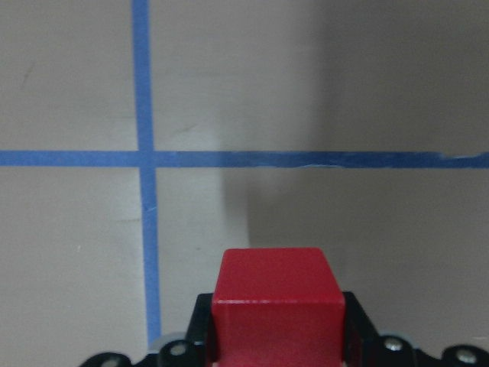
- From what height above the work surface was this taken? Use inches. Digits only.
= 8.7
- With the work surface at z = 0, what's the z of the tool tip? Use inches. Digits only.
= 3.0
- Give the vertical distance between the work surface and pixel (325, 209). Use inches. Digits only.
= 0.0
